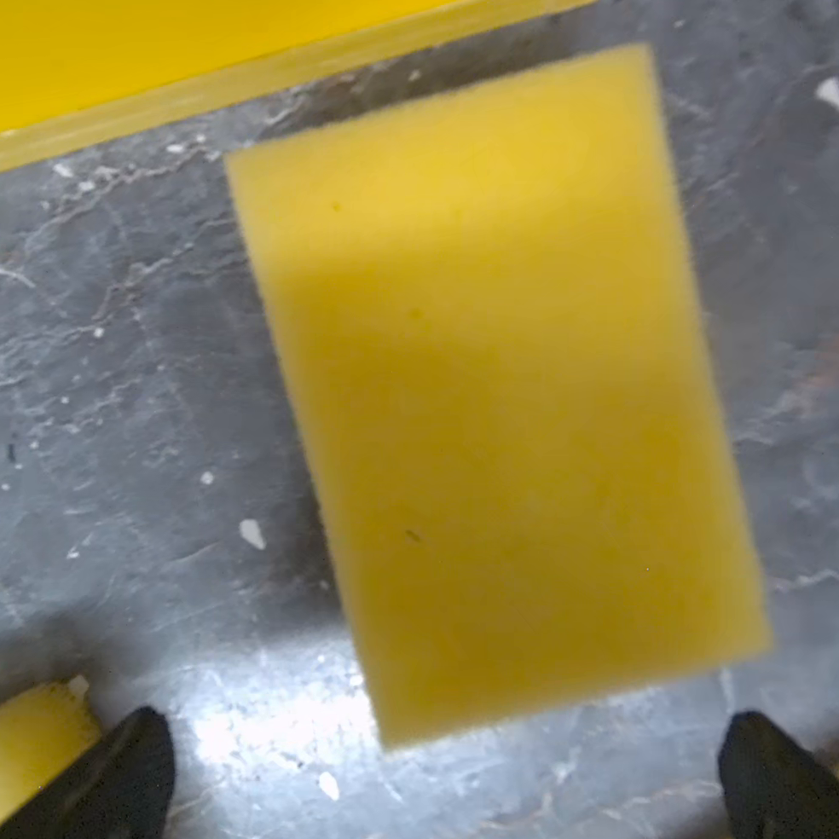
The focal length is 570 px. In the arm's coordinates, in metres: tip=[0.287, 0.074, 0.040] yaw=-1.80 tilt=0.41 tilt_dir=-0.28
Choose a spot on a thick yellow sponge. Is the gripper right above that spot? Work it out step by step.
Thick yellow sponge: at (472, 331)
Where the gripper would land: (460, 728)
Offset right in the image: about 0.002 m
Offset up in the image: about 0.063 m
Image right, in the arm's axes = (cos(yaw), sin(yaw)) = (cos(-1.80), sin(-1.80)) = (-0.227, -0.974)
Image up, in the arm's axes = (-sin(yaw), cos(yaw)) = (0.974, -0.227)
Move = offset right * image right + offset up * image up = 0.002 * (-0.227, -0.974) + 0.063 * (0.974, -0.227) = (0.061, -0.016) m
Target = tip + move = (0.287, 0.074) + (0.061, -0.016) = (0.348, 0.058) m
Distance to move = sqrt(0.061^2 + (-0.016)^2) = 0.063 m
Lined up (within 0.02 m)? 0.063 >= 0.02, so no
